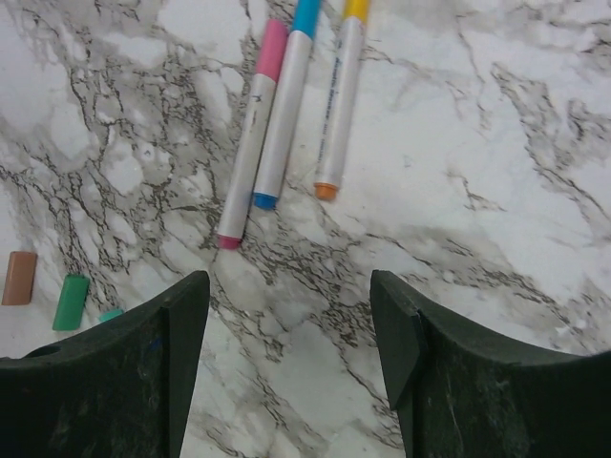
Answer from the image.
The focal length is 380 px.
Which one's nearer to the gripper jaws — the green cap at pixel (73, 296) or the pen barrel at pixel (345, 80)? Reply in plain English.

It's the pen barrel that's closer.

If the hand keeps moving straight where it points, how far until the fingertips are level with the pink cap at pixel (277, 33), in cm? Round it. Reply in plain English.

12 centimetres.

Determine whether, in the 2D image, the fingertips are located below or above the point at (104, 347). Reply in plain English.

In the 2D image, the fingertips are above the point at (104, 347).

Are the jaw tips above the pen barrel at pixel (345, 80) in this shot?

No.

